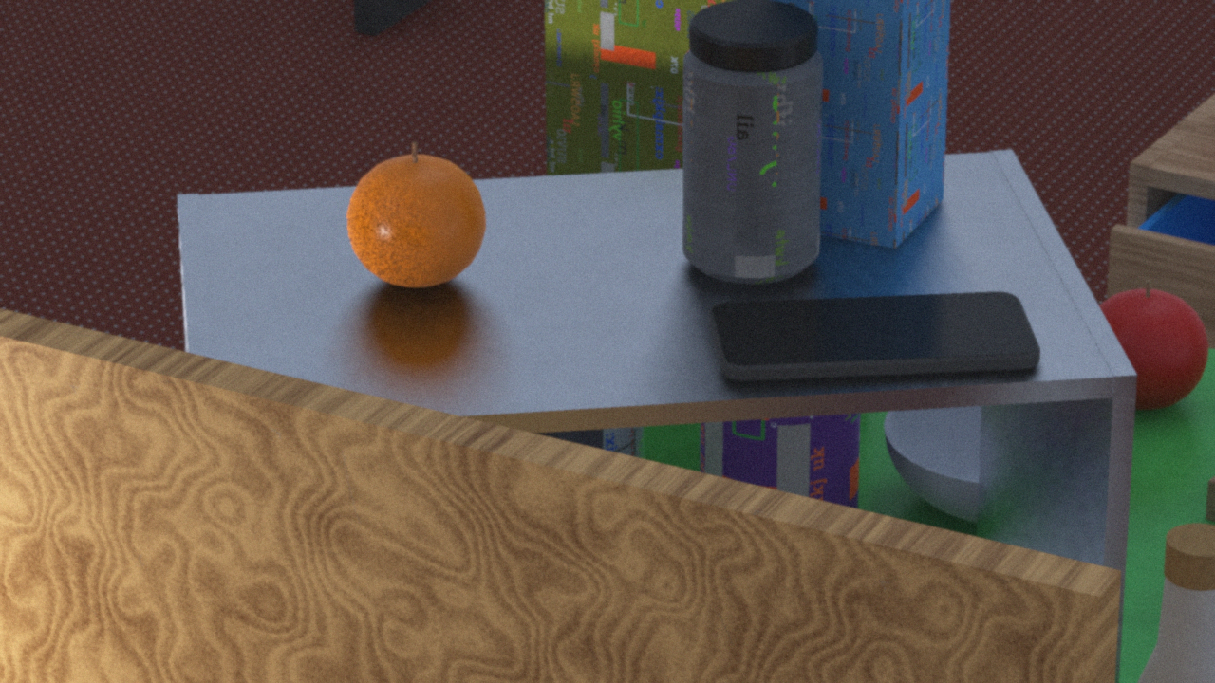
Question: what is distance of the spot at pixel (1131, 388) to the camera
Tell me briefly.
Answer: Approximately 1.87 metres.

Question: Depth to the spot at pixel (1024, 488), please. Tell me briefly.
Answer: Close to 2.07 metres.

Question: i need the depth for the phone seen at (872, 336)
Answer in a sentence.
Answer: It's roughly 1.89 metres from the lens.

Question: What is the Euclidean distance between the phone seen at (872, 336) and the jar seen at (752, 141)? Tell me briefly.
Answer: Roughly 0.11 metres in a straight line.

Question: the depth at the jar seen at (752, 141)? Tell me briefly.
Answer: 1.92 metres, roughly.

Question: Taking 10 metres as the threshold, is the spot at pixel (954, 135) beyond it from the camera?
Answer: no

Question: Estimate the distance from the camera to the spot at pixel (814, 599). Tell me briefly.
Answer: Close to 1.39 metres.

